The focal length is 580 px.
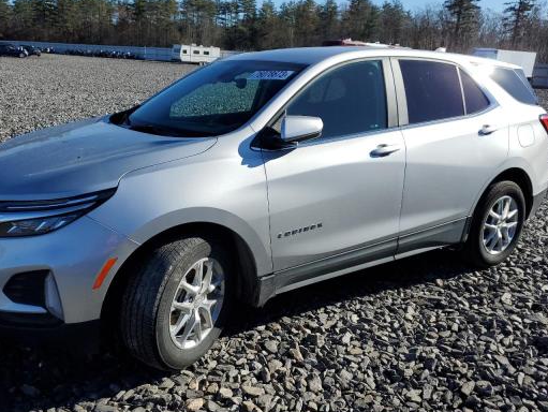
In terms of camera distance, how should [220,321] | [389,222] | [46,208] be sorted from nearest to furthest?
[46,208] → [220,321] → [389,222]

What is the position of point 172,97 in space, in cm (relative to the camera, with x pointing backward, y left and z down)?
(-438, 77, -82)

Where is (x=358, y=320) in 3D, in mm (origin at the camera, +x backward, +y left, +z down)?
(-4066, -591, 799)

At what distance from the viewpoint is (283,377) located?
3.33 m

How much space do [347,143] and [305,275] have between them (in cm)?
91

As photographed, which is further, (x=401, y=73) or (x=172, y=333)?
(x=401, y=73)

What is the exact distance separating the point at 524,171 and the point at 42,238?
4020 mm

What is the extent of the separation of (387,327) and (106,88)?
68.5ft

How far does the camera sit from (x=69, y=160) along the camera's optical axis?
10.5 ft

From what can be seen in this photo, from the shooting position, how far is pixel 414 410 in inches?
121

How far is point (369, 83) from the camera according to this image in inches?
163

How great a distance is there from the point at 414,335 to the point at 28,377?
243 cm

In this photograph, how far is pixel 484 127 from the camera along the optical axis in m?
4.70

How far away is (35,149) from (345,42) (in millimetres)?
3825

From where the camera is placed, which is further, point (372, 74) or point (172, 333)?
point (372, 74)

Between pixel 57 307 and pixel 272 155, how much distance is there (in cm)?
147

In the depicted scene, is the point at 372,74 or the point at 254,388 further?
the point at 372,74

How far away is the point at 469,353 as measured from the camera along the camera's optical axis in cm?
370

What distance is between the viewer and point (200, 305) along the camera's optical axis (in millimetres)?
3294

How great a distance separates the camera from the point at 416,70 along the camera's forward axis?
444 centimetres

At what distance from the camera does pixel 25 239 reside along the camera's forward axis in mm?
2815

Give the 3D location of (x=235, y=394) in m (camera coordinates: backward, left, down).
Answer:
(-3.15, 0.21, 1.03)

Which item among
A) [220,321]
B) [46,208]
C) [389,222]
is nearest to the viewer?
[46,208]
